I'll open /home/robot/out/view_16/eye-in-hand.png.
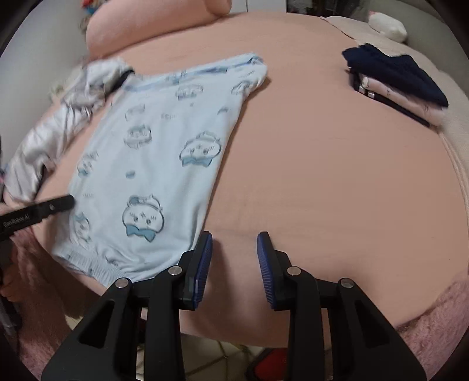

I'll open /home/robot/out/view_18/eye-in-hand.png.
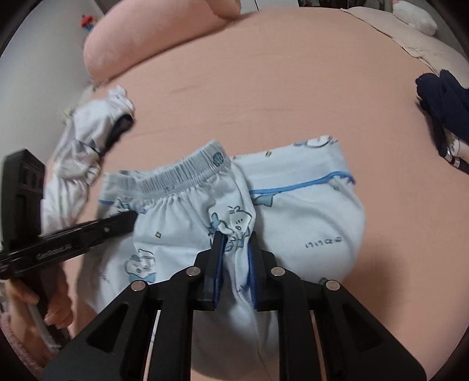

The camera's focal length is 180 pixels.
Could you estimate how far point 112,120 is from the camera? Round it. 25 centimetres.
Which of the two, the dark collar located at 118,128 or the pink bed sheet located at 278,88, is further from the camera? The dark collar.
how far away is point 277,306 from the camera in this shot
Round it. 6 centimetres.
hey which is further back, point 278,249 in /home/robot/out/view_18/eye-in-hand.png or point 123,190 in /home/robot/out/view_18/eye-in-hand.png Point 123,190 in /home/robot/out/view_18/eye-in-hand.png.
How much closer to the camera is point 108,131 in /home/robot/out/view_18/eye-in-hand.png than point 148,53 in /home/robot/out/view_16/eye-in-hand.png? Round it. 14 centimetres.
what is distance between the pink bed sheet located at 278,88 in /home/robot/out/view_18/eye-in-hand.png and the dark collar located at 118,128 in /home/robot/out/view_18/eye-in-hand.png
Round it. 28 centimetres.
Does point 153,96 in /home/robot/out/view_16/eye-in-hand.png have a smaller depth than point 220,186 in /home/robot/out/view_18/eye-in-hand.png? No.
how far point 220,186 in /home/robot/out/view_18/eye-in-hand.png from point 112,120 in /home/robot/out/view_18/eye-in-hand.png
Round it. 28 centimetres.
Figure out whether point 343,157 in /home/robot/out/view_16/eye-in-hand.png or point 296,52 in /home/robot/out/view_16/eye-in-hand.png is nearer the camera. Point 343,157 in /home/robot/out/view_16/eye-in-hand.png.
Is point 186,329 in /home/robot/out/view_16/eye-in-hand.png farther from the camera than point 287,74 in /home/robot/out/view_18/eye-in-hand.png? No.
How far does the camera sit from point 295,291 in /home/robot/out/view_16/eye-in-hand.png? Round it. 7 centimetres.
